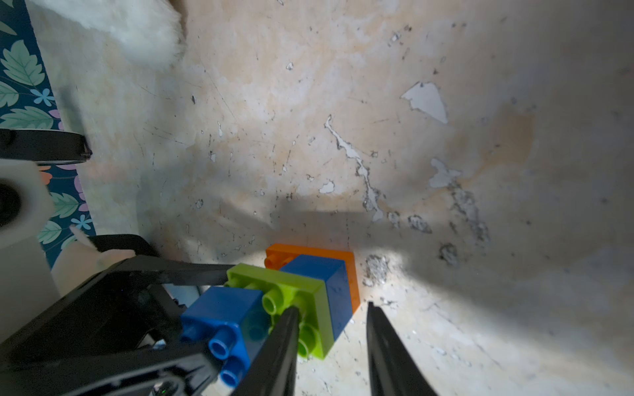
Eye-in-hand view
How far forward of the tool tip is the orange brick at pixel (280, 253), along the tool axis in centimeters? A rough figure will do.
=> Approximately 5 cm
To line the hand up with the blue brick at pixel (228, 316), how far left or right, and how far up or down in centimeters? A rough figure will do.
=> Left 4 cm / up 0 cm
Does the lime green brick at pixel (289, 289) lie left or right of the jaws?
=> Left
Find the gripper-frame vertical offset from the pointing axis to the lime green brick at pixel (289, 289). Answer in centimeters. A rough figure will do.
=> Up 1 cm
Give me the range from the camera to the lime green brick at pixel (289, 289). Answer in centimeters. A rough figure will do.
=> Approximately 10 cm
